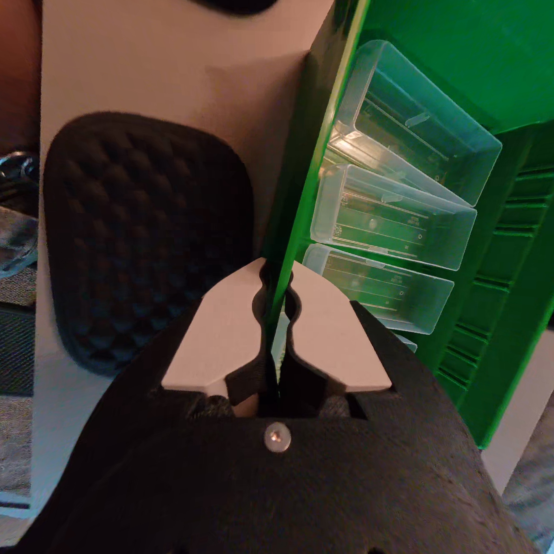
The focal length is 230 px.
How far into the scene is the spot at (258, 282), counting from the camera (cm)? 10.6 centimetres
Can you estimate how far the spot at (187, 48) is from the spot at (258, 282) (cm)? 16.6 centimetres
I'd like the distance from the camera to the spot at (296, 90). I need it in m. 0.177 metres
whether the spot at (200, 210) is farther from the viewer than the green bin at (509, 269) no
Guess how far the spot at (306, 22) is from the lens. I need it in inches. 6.6 inches
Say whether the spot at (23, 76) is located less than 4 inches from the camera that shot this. no
